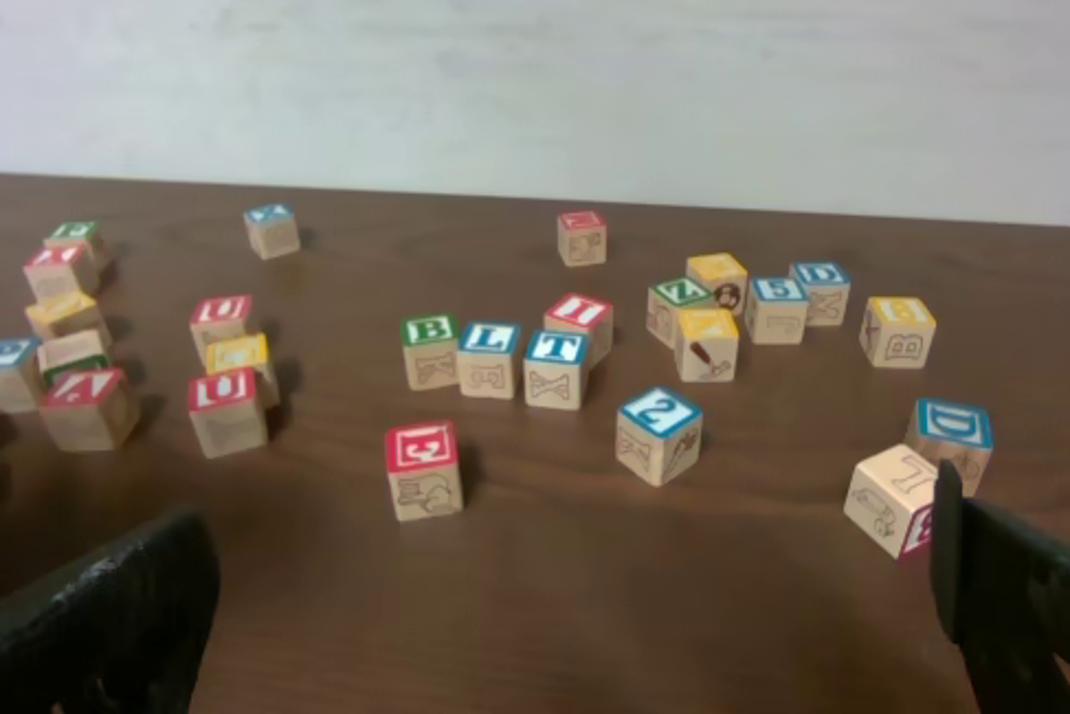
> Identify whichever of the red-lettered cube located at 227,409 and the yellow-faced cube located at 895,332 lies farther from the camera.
yellow-faced cube
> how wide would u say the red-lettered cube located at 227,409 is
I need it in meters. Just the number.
0.031
